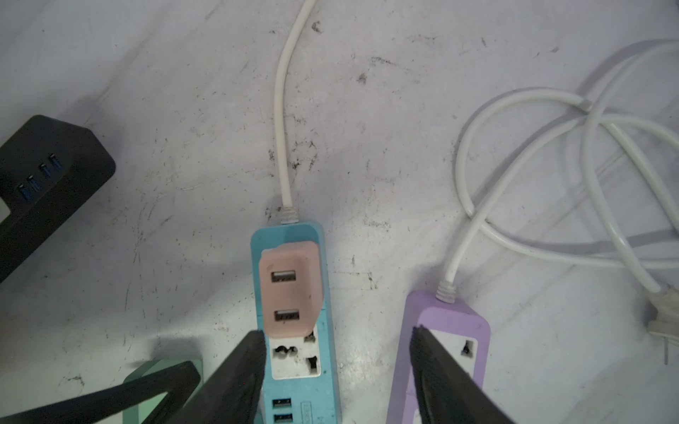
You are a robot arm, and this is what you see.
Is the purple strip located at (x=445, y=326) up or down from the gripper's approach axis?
Go down.

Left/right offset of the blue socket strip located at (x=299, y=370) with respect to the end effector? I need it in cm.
Approximately 2.2 cm to the left.

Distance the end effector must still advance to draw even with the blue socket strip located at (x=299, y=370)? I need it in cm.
3.7 cm in the pointing direction.

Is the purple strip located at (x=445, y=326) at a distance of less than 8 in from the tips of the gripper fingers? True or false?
True.

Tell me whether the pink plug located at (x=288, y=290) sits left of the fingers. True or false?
True.

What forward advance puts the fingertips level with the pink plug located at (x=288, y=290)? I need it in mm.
Around 27 mm forward.

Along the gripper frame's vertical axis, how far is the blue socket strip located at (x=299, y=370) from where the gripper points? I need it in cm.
The gripper should go 8.0 cm down.

